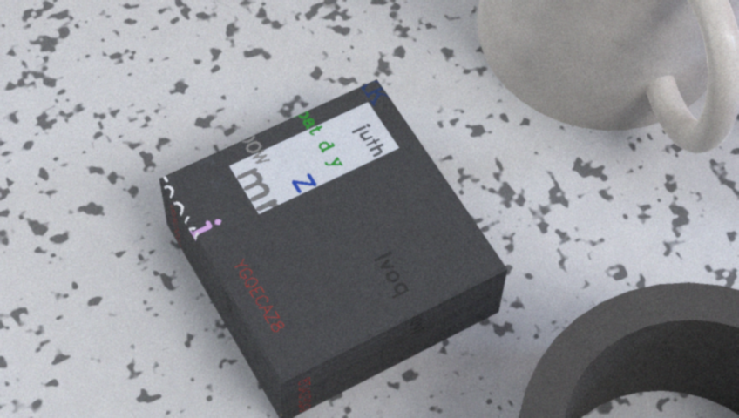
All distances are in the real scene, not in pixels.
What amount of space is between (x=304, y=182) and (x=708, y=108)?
0.394 ft

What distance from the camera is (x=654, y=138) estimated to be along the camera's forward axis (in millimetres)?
532

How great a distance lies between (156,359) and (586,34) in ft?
0.53

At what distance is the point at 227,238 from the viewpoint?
1.560 ft

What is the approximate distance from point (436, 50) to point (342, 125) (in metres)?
0.07

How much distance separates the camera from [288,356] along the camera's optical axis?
17.98 inches

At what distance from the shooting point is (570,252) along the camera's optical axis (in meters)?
0.51

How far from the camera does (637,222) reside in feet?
1.69

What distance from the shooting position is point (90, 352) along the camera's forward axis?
0.49 metres

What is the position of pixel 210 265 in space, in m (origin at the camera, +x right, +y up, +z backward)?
(-0.046, -0.016, -0.472)

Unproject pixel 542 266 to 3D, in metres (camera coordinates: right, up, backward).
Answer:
(0.054, -0.018, -0.507)

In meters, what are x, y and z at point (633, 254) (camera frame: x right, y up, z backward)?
(0.083, -0.014, -0.510)

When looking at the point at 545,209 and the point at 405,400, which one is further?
the point at 545,209

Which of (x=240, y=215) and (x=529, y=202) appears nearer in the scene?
(x=240, y=215)

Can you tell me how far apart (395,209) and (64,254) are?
4.18 inches

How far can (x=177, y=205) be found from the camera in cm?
48.1

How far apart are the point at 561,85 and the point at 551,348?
110 mm

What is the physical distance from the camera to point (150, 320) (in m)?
0.49

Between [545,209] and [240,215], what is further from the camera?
[545,209]

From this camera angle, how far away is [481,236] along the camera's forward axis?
1.567ft

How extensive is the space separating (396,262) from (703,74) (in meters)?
0.13
